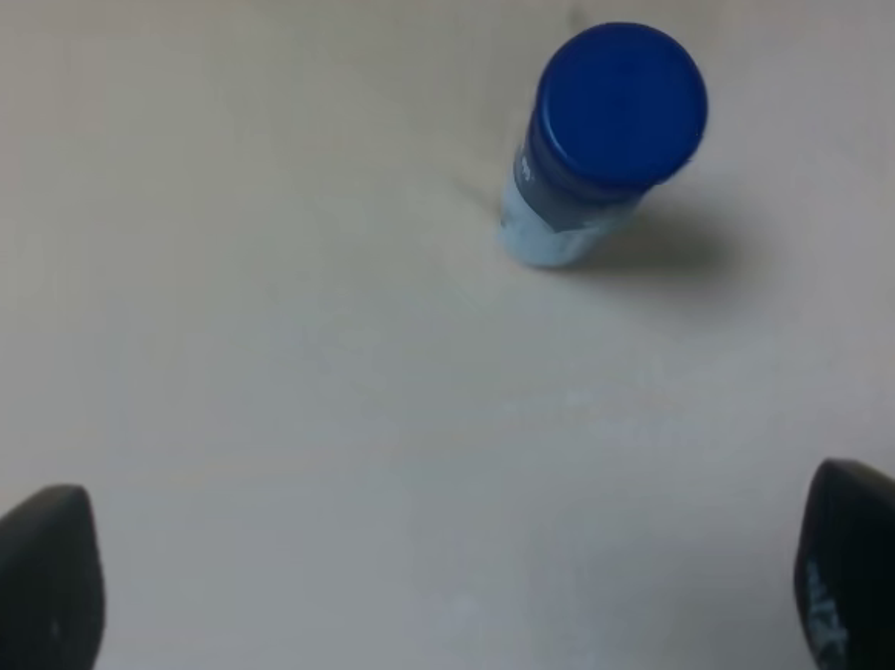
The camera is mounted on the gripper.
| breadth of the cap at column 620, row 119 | 49 mm |
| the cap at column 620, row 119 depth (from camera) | 275 mm |
